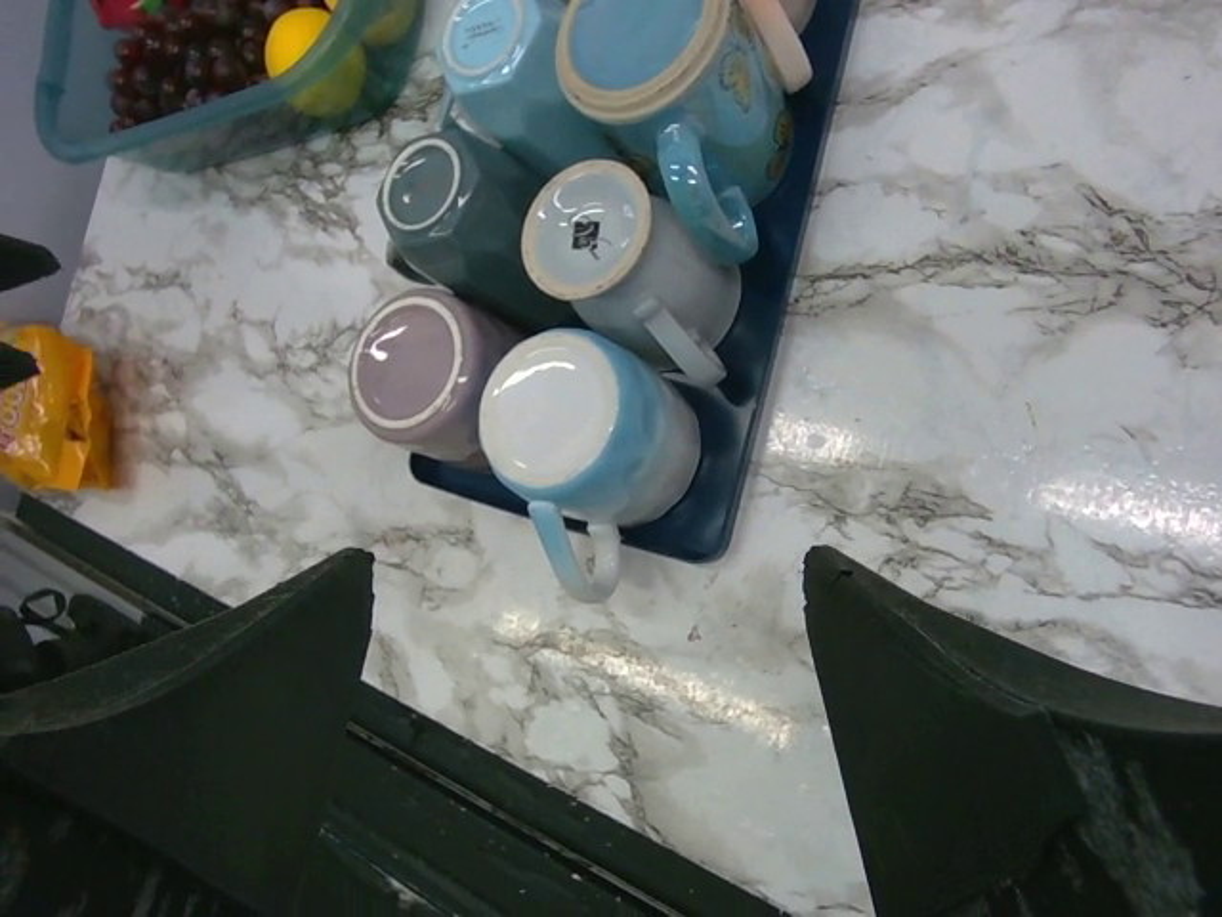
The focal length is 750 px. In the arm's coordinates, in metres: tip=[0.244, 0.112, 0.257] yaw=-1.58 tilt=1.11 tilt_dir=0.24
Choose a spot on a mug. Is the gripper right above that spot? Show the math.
Mug: pixel (587, 434)
Spot straight below the gripper: (829, 581)
Error right in the image ≈ -0.082 m
Error up in the image ≈ 0.063 m
Image right, in the arm's axes = (cos(yaw), sin(yaw)) = (cos(-1.58), sin(-1.58)) = (-0.009, -1.000)
Image up, in the arm's axes = (-sin(yaw), cos(yaw)) = (1.000, -0.009)
Move = error right × image right + error up × image up = -0.082 × (-0.009, -1.000) + 0.063 × (1.000, -0.009) = (0.064, 0.081) m
Goal = tip + move = (0.244, 0.112) + (0.064, 0.081) = (0.308, 0.193) m
Length of the move = √(0.064² + 0.081²) = 0.103 m
Lined up (within 0.02 m)? 0.103 ≥ 0.02, so no
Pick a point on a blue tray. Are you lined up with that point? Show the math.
Blue tray: pixel (694, 533)
Spot straight below the gripper: (829, 581)
Error right in the image ≈ -0.067 m
Error up in the image ≈ 0.025 m
Image right, in the arm's axes = (cos(yaw), sin(yaw)) = (cos(-1.58), sin(-1.58)) = (-0.009, -1.000)
Image up, in the arm's axes = (-sin(yaw), cos(yaw)) = (1.000, -0.009)
Move = error right × image right + error up × image up = -0.067 × (-0.009, -1.000) + 0.025 × (1.000, -0.009) = (0.026, 0.067) m
Goal = tip + move = (0.244, 0.112) + (0.026, 0.067) = (0.270, 0.179) m
Length of the move = √(0.026² + 0.067²) = 0.072 m
Lined up (within 0.02 m)? 0.072 ≥ 0.02, so no
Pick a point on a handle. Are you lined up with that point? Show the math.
Handle: pixel (718, 220)
Spot straight below the gripper: (829, 581)
Error right in the image ≈ -0.023 m
Error up in the image ≈ 0.158 m
Image right, in the arm's axes = (cos(yaw), sin(yaw)) = (cos(-1.58), sin(-1.58)) = (-0.009, -1.000)
Image up, in the arm's axes = (-sin(yaw), cos(yaw)) = (1.000, -0.009)
Move = error right × image right + error up × image up = -0.023 × (-0.009, -1.000) + 0.158 × (1.000, -0.009) = (0.158, 0.022) m
Goal = tip + move = (0.244, 0.112) + (0.158, 0.022) = (0.402, 0.134) m
Length of the move = √(0.158² + 0.022²) = 0.160 m
Lined up (within 0.02 m)? 0.160 ≥ 0.02, so no
